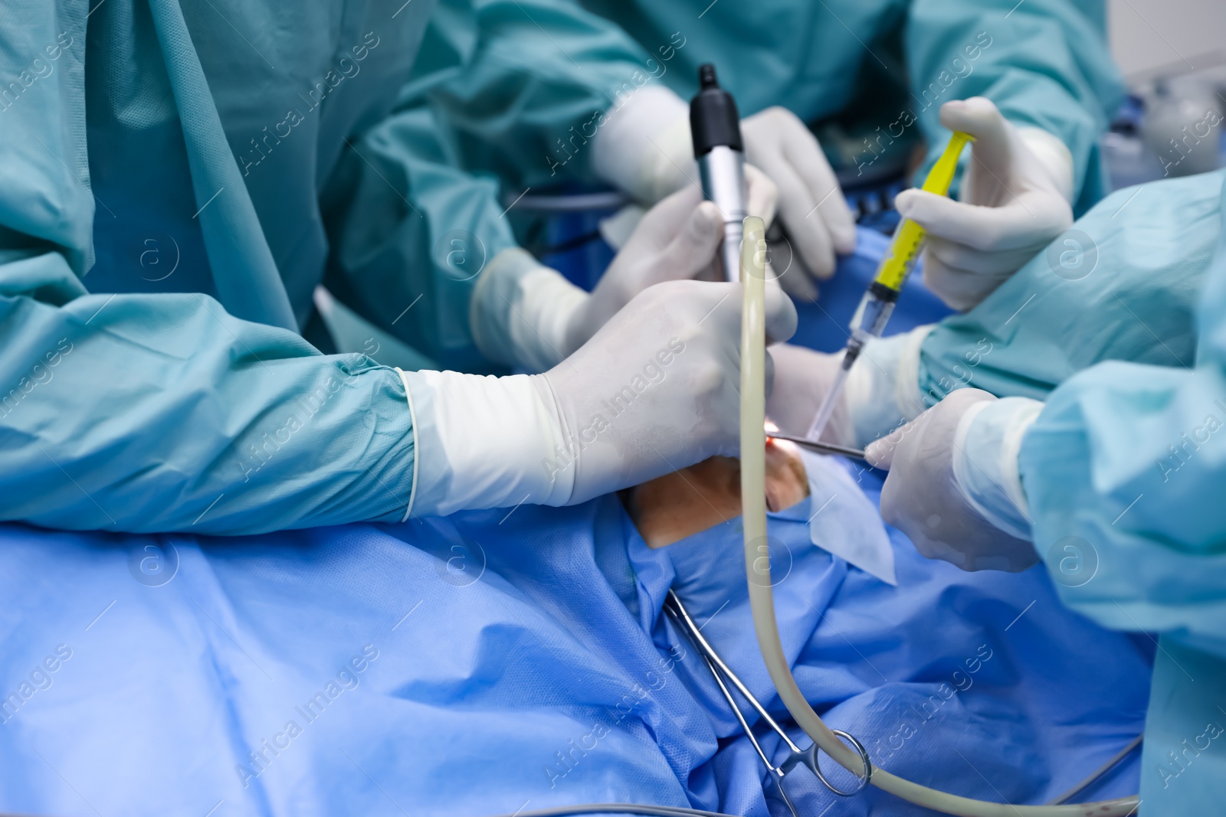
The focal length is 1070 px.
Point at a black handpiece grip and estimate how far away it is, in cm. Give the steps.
Location: (714, 116)
Edge pixels: (705, 63), (717, 146)
Size in pixels = sqrt((717 - 705)^2 + (146 - 63)^2) = 84 px
Real size ≈ 4.6 cm
Distance = focal length * real size / size in pixels = 1070 * 4.6 / 84 = 58.6 cm
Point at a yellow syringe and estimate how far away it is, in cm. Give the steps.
Location: (890, 278)
Edge pixels: (809, 437), (962, 134)
Size in pixels = sqrt((962 - 809)^2 + (437 - 134)^2) = 339 px
Real size ≈ 17.4 cm
Distance = focal length * real size / size in pixels = 1070 * 17.4 / 339 = 54.9 cm
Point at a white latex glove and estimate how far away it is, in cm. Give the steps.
Location: (592, 406)
Edge pixels: (416, 475), (794, 325)
Size in pixels = sqrt((794 - 416)^2 + (475 - 325)^2) = 407 px
Real size ≈ 18.3 cm
Distance = focal length * real size / size in pixels = 1070 * 18.3 / 407 = 48.1 cm
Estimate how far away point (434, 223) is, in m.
0.723
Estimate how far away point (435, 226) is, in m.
0.723
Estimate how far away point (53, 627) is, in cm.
41.0
